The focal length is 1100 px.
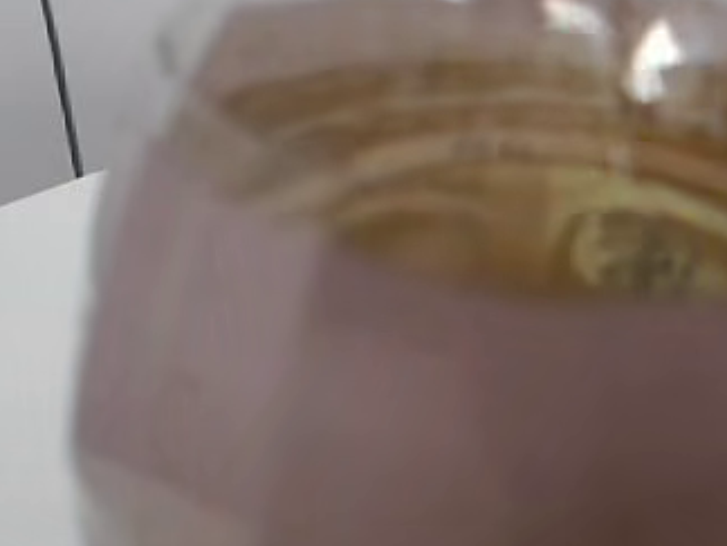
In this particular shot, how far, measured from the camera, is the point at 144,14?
0.60 meters

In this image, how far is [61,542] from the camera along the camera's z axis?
0.933 feet

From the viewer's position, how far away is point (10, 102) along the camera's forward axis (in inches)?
22.41

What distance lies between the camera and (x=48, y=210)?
1.511ft

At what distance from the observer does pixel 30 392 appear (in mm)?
345

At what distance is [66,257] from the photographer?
0.42 meters

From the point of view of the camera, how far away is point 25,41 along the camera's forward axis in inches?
22.34

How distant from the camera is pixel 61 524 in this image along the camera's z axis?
290mm

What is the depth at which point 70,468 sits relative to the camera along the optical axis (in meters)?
0.32
